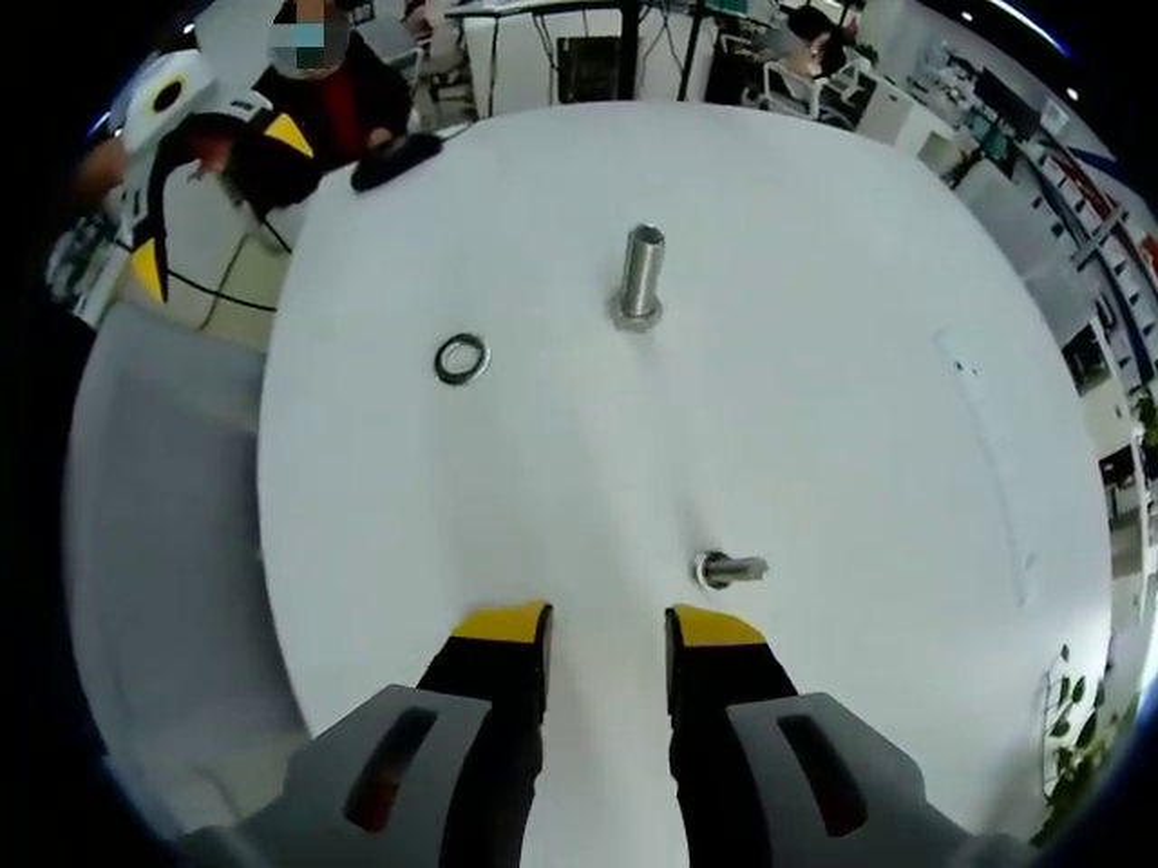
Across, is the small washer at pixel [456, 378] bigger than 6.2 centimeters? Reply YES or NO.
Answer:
NO
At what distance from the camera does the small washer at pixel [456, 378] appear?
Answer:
21.2 centimeters
